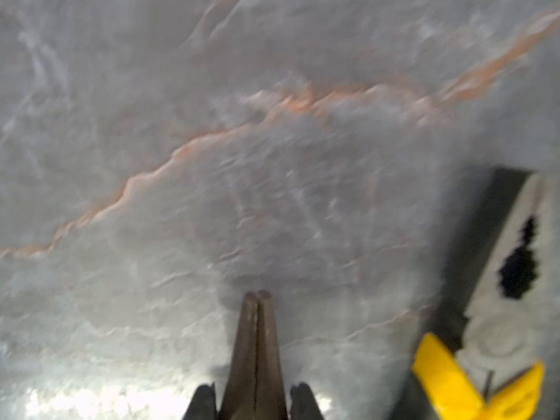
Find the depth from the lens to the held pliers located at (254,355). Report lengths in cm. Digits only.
8.8
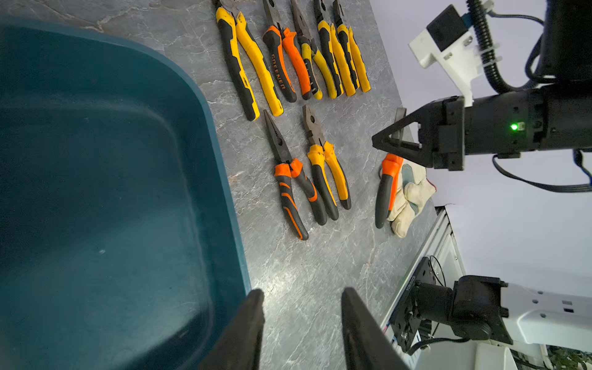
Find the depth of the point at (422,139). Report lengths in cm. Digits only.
21.1
